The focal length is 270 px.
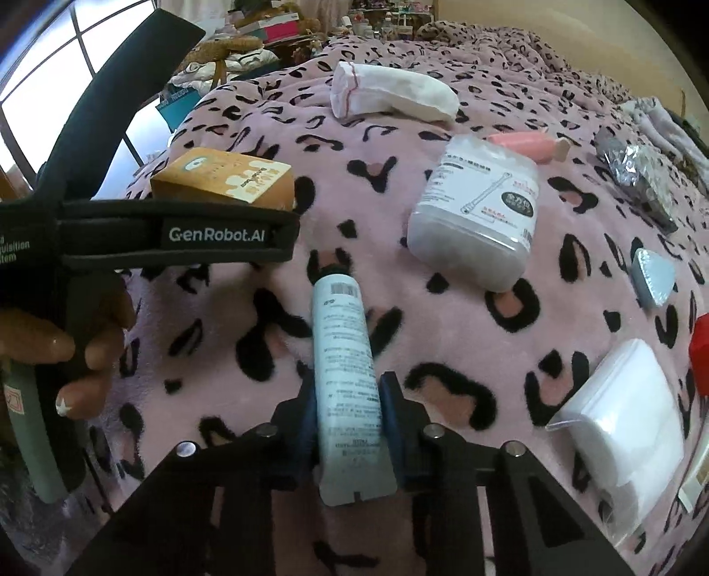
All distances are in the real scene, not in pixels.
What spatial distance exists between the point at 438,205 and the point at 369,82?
0.555 feet

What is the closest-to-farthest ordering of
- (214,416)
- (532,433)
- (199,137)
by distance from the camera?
(532,433), (214,416), (199,137)

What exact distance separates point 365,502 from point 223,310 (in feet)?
0.39

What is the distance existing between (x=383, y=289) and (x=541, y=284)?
89mm

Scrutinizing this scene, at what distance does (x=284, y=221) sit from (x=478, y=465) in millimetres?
104

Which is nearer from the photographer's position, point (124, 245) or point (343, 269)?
point (124, 245)

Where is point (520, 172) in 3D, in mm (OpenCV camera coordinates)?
(95, -74, 116)

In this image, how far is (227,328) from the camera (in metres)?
0.13

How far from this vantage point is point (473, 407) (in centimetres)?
10.4

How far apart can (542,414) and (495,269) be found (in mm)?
73

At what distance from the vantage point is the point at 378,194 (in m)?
0.17

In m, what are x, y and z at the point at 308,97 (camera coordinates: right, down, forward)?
(-0.052, -0.265, 0.268)

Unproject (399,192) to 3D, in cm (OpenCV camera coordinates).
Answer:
(3.2, -7.3, 16.3)

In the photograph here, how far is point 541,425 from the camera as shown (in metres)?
0.09

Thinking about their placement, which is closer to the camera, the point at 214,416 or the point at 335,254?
the point at 214,416

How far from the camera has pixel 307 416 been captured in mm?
87

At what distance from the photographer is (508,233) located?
10.3 cm

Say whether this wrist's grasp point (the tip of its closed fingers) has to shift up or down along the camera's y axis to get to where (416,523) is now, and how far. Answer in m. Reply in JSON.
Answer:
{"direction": "down", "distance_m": 0.050}

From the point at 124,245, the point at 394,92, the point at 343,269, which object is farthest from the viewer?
the point at 394,92

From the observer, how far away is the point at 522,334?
114mm

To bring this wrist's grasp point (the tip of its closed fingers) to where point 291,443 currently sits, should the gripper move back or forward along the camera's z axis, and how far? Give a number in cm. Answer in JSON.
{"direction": "back", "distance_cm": 5.6}

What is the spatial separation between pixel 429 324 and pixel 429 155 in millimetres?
131

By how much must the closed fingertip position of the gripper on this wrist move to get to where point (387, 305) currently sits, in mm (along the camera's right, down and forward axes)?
(18, -37, 6)

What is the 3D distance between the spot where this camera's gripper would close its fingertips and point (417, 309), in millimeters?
48

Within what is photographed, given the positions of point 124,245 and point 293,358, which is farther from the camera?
point 293,358

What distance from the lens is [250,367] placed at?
121 millimetres

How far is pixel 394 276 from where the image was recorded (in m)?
0.14
